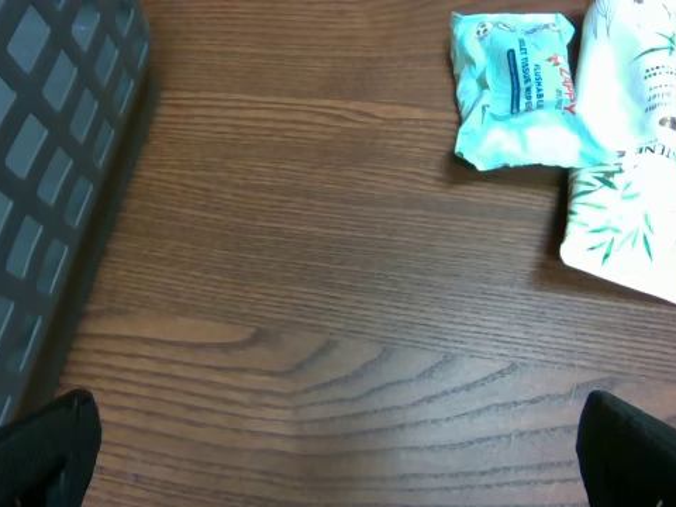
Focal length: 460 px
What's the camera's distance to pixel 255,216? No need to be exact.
approximately 28 cm
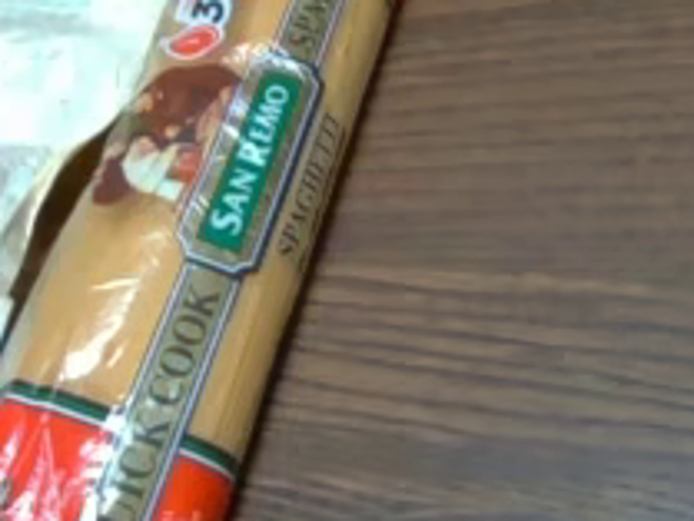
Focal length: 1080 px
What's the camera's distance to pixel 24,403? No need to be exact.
approximately 30 cm
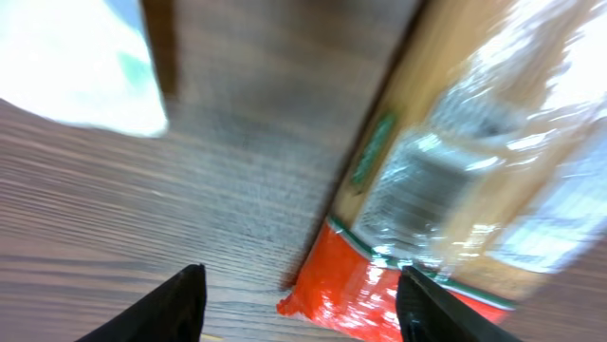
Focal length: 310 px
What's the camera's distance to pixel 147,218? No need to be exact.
approximately 14 cm
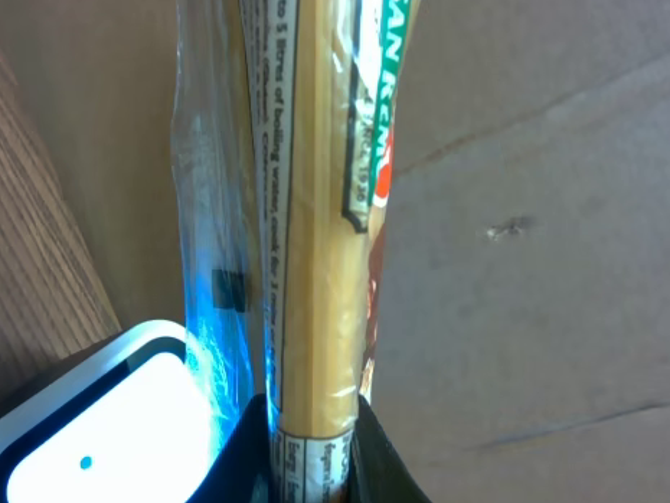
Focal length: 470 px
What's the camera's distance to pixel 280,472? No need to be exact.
approximately 7 cm
